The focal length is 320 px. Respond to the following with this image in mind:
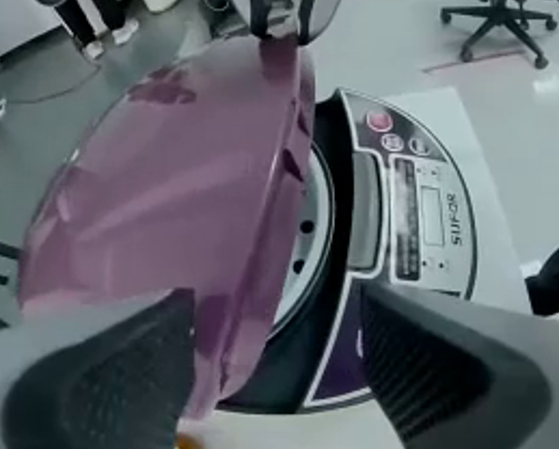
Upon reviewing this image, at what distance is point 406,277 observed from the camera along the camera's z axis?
0.179m

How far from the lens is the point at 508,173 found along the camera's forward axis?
3.873 feet

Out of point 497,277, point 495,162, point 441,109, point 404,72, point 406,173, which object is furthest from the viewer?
point 404,72

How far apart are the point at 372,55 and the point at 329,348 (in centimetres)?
179.9

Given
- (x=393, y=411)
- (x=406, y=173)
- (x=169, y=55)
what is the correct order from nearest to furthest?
(x=393, y=411), (x=406, y=173), (x=169, y=55)

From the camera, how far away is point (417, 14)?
1.627 meters

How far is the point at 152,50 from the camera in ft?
5.916

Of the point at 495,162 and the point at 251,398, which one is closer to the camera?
the point at 251,398

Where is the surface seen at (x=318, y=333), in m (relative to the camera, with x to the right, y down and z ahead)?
(0.021, 0.060, 0.183)

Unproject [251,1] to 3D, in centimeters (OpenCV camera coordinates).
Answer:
(-1.5, -12.1, 14.9)

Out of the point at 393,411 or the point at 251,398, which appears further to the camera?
the point at 251,398

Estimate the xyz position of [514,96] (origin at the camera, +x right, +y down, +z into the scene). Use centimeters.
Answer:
(113.2, -54.4, 127.0)

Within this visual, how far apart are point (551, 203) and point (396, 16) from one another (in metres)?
1.397

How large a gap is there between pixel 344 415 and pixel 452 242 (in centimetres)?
24.6

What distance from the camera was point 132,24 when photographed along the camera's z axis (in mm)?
1962

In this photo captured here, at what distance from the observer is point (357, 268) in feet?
0.595

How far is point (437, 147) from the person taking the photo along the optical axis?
0.708 feet

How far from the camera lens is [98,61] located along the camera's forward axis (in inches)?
77.20

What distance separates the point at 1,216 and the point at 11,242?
0.853ft

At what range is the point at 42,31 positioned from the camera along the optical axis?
2.492 metres

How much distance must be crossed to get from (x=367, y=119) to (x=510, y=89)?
1.588m

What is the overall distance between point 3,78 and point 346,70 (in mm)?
3357
